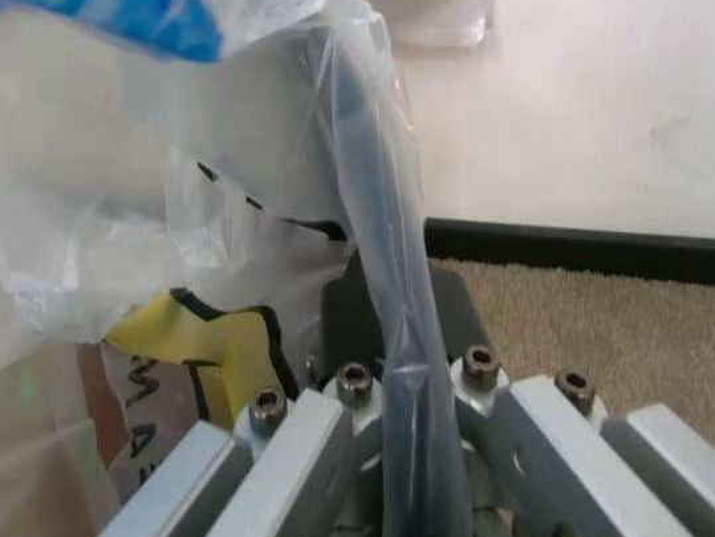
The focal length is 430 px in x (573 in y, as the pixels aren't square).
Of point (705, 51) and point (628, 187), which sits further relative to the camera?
point (628, 187)

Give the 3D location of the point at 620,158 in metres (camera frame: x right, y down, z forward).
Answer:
(0.261, -0.082, 0.440)

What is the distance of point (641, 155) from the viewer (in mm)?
435

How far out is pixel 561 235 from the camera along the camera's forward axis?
0.506 meters

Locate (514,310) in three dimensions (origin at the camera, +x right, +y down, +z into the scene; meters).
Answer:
(0.183, 0.037, 0.516)

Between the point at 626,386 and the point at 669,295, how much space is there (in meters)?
0.114

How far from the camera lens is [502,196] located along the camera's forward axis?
0.490 m

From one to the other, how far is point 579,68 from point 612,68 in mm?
27

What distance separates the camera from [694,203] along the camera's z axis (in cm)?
45.8

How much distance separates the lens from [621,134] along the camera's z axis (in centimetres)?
42.4

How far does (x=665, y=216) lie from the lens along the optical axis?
1.550 feet

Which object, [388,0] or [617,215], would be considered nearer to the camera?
[388,0]

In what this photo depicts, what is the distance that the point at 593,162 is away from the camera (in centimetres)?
44.6

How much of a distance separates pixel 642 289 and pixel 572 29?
10.48 inches

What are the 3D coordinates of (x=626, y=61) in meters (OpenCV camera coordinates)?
(0.233, -0.135, 0.382)

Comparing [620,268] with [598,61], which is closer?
[598,61]

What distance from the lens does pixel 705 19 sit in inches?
13.96

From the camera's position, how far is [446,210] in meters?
0.514

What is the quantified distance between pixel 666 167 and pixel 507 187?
0.148m

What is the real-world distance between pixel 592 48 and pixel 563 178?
0.364 feet

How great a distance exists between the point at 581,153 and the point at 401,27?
209 millimetres
